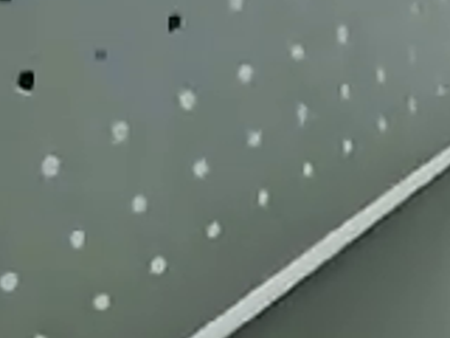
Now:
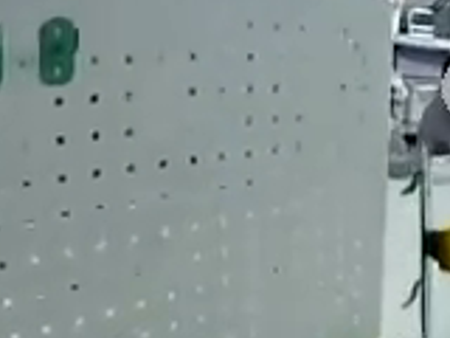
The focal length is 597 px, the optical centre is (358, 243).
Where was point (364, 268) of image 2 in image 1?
out of view
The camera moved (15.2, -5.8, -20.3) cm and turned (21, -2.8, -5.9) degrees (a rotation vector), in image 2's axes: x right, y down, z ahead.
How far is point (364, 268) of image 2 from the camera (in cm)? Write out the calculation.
Same point in image 1: out of view, so can't triangulate
Depth ≈ 59.5 cm
